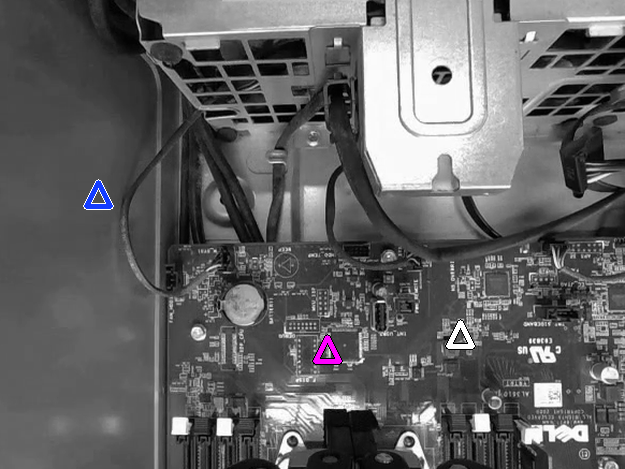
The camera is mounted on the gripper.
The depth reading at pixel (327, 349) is 206 mm.
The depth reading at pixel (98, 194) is 160 mm.
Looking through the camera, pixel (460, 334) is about 202 mm away.
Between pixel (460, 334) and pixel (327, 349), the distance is 65 mm.
